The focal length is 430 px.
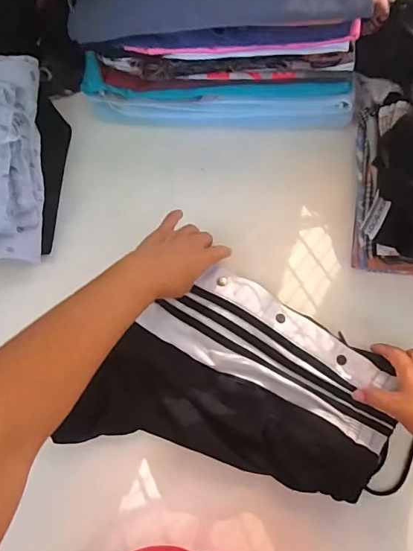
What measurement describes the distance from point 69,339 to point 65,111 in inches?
15.20

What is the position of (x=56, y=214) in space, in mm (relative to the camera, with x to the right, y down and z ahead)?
(-193, -77, 551)

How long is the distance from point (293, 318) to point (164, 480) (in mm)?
242

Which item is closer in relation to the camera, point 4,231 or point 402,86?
point 4,231

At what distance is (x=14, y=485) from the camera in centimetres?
25.1

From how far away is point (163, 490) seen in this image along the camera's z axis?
486mm

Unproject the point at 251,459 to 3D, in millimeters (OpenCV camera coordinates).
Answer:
(49, 204, 464)

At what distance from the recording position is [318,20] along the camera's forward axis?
45.1 cm

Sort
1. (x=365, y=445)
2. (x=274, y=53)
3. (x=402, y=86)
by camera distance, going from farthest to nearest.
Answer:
1. (x=402, y=86)
2. (x=274, y=53)
3. (x=365, y=445)

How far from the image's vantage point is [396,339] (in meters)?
0.52

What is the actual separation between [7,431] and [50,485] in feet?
0.94

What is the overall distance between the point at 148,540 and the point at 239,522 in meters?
0.10

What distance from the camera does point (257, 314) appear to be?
0.49 m

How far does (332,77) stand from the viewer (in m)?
0.52

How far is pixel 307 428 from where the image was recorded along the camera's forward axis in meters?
0.46

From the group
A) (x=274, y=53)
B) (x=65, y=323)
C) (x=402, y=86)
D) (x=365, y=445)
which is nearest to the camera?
(x=65, y=323)

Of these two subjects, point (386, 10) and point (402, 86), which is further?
point (402, 86)

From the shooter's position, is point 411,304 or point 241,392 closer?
point 241,392

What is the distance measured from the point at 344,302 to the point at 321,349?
80mm

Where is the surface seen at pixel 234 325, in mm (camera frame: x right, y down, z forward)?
(32, 59, 498)

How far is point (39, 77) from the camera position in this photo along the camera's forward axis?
0.55 meters

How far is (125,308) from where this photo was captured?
356 millimetres

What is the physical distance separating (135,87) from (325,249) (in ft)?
0.99
